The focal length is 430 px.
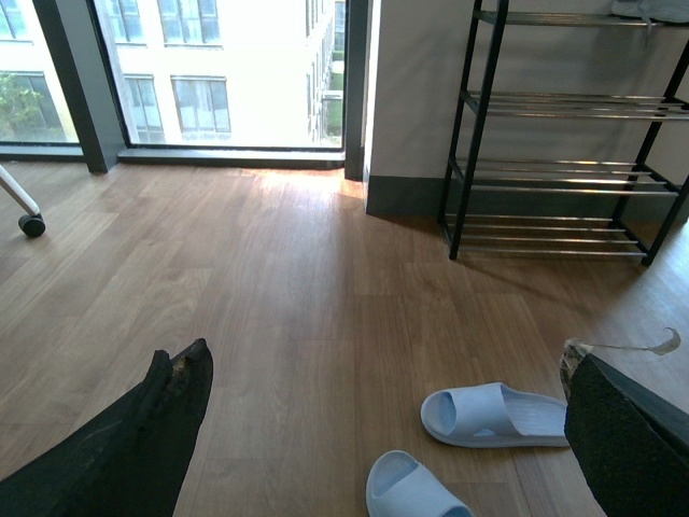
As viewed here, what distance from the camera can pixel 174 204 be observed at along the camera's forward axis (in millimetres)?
1315

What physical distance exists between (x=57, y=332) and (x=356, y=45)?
1.12m

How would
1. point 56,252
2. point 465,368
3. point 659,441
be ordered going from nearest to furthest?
point 659,441, point 465,368, point 56,252

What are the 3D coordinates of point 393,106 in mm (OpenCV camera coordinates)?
(129, -419, 1132)

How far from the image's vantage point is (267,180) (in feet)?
4.93

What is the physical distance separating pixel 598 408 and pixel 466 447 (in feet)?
2.04

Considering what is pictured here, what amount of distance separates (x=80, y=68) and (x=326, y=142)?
0.88m

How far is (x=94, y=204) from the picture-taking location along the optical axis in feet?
4.24

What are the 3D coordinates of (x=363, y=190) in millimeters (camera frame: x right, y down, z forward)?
(64, -254, 1463)

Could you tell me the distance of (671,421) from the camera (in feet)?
0.24

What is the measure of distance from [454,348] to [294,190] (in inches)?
33.33

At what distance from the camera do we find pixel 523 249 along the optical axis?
1.14m

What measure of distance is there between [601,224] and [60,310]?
4.690 feet

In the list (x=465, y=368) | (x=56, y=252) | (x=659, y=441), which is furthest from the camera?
(x=56, y=252)

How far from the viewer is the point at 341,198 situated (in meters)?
1.39

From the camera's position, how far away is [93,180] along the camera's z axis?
1.45 m

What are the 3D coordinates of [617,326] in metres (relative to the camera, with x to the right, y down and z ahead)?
(0.552, 0.125, 0.862)

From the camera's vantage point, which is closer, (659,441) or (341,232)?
(659,441)

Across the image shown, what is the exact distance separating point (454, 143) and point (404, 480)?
87.9cm

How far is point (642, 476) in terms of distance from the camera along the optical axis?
0.243 ft

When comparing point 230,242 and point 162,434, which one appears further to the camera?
point 230,242

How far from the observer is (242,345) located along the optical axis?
795 mm

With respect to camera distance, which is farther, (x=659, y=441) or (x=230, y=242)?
(x=230, y=242)
